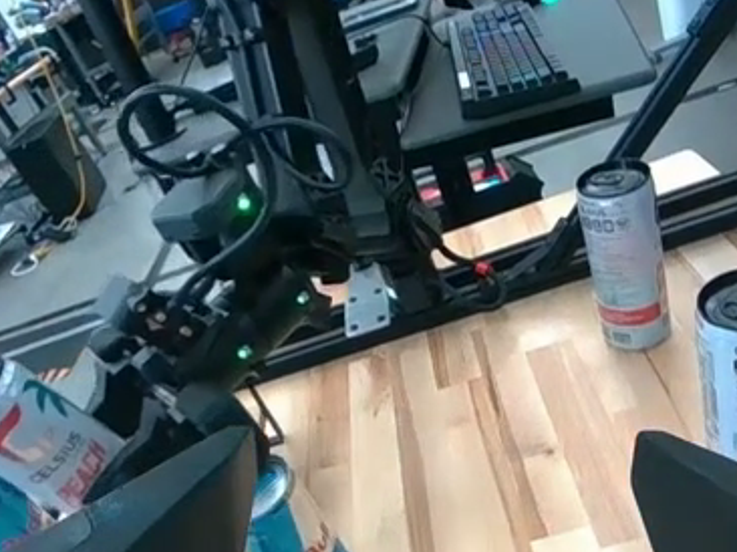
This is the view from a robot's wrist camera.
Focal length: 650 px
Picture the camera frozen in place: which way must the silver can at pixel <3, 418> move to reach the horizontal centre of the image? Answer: Right
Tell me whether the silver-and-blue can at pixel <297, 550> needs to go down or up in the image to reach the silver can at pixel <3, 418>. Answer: Up
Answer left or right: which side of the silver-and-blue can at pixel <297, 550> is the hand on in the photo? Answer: Right
